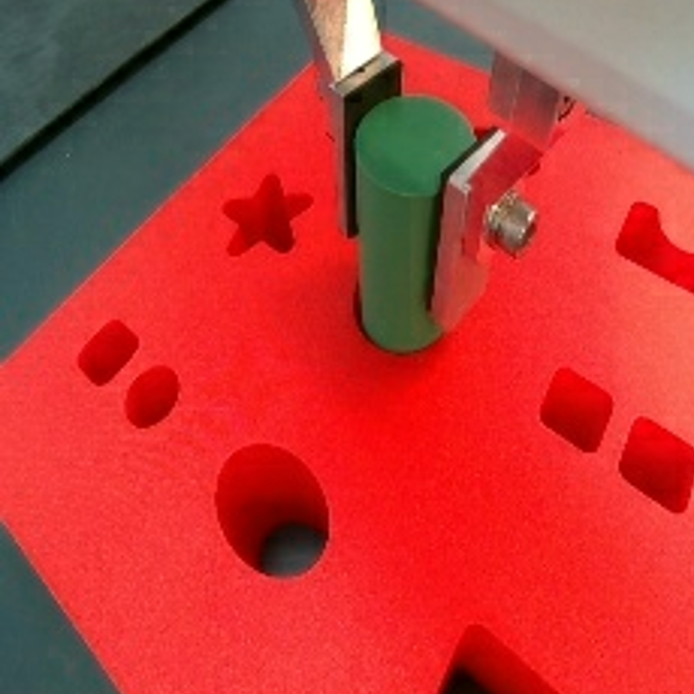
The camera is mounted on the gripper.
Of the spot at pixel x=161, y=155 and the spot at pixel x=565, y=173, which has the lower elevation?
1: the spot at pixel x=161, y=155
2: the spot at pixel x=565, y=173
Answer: 1
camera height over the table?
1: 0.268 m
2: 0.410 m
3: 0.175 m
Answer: 3
